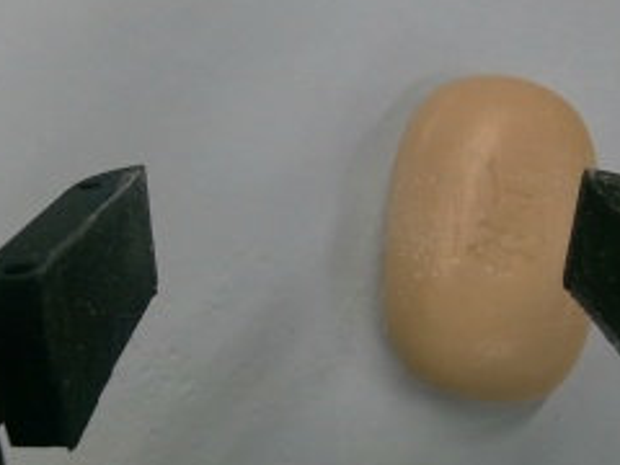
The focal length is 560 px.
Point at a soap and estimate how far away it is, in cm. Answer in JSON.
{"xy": [489, 238], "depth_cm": 14.7}
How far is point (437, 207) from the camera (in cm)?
15.1
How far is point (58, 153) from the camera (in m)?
0.18
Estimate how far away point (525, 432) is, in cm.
15.7
